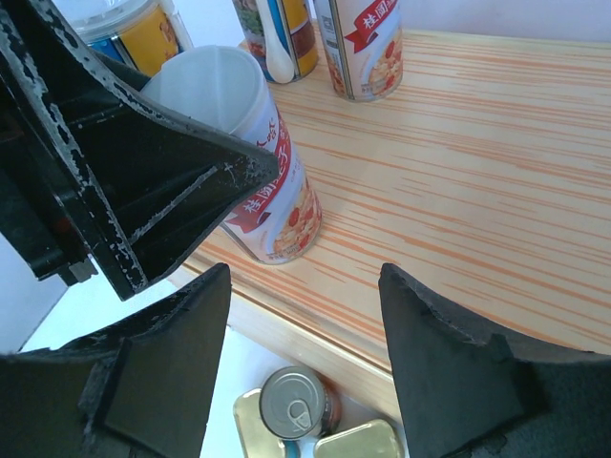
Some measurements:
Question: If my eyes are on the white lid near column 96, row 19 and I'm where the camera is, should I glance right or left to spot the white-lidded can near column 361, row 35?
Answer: right

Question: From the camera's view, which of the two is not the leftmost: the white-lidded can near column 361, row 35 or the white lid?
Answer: the white-lidded can

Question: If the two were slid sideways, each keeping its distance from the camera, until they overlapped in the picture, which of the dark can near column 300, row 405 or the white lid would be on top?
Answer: the white lid

